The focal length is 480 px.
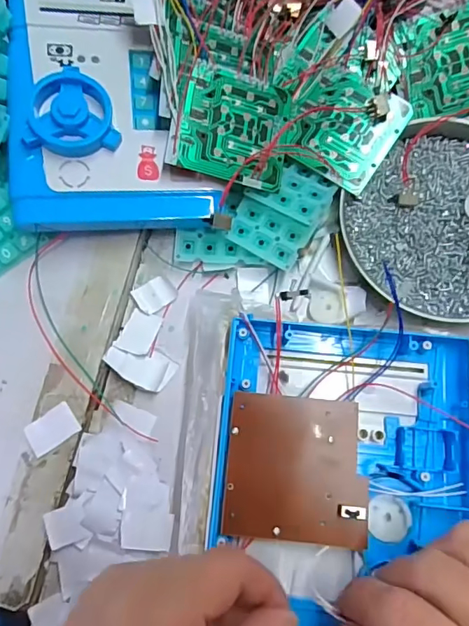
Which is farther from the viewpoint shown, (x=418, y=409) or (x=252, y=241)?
(x=252, y=241)

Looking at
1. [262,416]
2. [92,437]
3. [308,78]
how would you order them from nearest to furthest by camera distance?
[262,416], [92,437], [308,78]

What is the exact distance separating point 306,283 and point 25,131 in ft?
0.637

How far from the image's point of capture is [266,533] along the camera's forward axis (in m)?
0.245

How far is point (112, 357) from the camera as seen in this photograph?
0.300 meters

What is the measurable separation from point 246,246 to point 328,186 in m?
0.066

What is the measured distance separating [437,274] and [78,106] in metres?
0.246

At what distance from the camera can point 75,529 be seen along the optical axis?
273 mm

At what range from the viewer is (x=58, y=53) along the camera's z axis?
0.299 meters

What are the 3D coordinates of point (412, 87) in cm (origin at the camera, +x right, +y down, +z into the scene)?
(12.0, -15.2, 32.3)

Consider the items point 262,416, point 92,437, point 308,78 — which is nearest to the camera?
point 262,416

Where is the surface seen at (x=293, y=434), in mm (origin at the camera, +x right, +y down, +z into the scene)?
(32, 66, 259)

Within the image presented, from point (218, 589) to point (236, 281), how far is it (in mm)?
185

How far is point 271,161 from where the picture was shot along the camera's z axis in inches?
11.99

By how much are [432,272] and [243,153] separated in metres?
0.145

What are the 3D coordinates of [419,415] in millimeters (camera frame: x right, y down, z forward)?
(102, 57, 265)

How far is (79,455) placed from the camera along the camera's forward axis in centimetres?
28.5

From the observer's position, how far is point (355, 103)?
1.032 feet

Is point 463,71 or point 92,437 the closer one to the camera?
point 92,437

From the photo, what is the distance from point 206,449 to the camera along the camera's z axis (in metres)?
0.262

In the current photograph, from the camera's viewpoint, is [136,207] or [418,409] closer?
[418,409]

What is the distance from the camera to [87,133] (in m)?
0.286

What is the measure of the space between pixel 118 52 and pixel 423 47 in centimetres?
20.1
